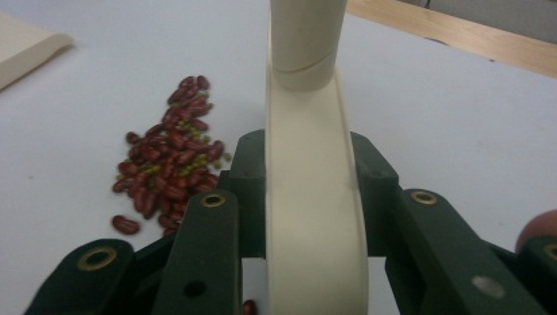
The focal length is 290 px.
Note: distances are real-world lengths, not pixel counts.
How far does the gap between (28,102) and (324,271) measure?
253 mm

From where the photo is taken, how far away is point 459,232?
0.06 m

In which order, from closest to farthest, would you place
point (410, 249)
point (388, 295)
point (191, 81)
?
point (410, 249) < point (388, 295) < point (191, 81)

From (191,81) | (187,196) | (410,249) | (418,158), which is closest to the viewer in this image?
(410,249)

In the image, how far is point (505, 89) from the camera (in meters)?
0.24

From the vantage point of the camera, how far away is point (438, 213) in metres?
0.07

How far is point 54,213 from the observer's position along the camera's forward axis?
0.17 m

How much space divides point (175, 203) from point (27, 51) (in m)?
0.18

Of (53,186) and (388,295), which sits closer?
(388,295)

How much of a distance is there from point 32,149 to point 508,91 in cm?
35.6

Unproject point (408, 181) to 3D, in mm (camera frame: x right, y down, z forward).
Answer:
(82, 15, 184)

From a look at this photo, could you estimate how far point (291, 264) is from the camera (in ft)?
0.23

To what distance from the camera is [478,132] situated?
21.0cm

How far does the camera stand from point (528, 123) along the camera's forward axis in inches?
8.51

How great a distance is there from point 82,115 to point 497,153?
0.29 m

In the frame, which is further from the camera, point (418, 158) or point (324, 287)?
point (418, 158)

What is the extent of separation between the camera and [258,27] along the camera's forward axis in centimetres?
28.1

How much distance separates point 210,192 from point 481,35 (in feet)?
1.21

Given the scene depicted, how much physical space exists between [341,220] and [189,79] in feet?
0.64

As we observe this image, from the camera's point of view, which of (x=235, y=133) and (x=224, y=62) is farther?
(x=224, y=62)

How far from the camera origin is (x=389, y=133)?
20.7 centimetres

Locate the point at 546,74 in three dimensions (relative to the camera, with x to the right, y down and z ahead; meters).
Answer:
(0.254, -0.079, 0.274)

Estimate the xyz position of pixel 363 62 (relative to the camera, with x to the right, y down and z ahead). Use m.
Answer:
(0.074, -0.083, 0.254)
